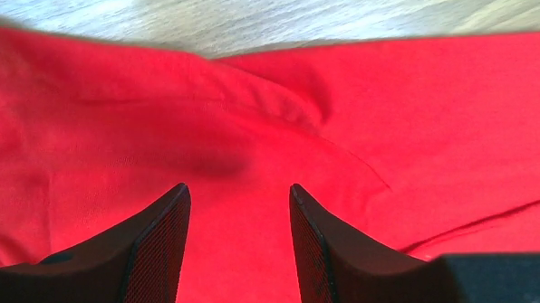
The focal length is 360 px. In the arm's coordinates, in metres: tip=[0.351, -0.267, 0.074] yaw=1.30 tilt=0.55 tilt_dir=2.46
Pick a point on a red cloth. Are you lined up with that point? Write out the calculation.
Red cloth: at (411, 137)
Spot straight below the gripper: (219, 148)
Gap right in the picture ≈ 0.118 m
Gap up in the picture ≈ -0.002 m
Picture right, in the arm's axes = (cos(yaw), sin(yaw)) = (cos(1.30), sin(1.30)) = (0.267, 0.964)
Picture up, in the arm's axes = (-sin(yaw), cos(yaw)) = (-0.964, 0.267)
Move = gap right × picture right + gap up × picture up = 0.118 × (0.267, 0.964) + (-0.002) × (-0.964, 0.267) = (0.033, 0.113) m
Target = tip + move = (0.351, -0.267) + (0.033, 0.113) = (0.384, -0.154) m
Length of the move = √(0.033² + 0.113²) = 0.118 m
Lined up (within 0.02 m)? 0.118 ≥ 0.02, so no
